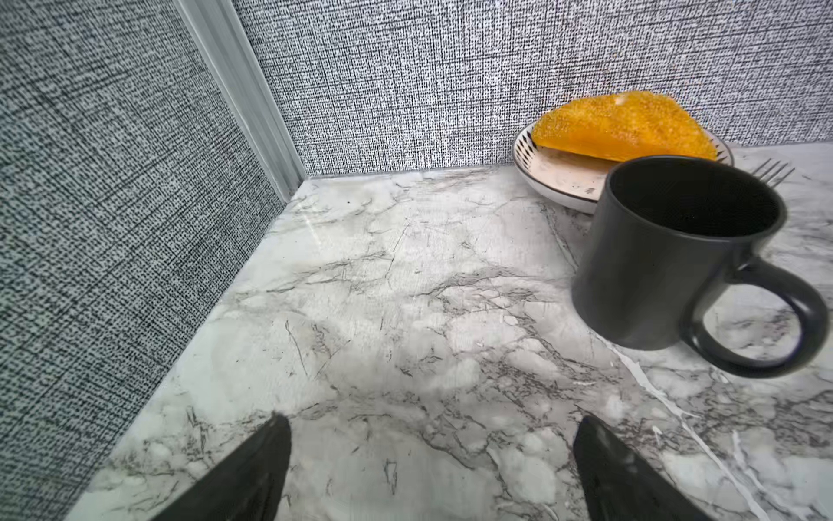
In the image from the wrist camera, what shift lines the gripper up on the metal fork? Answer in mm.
359 mm to the right, then 33 mm up

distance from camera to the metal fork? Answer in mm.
302 mm

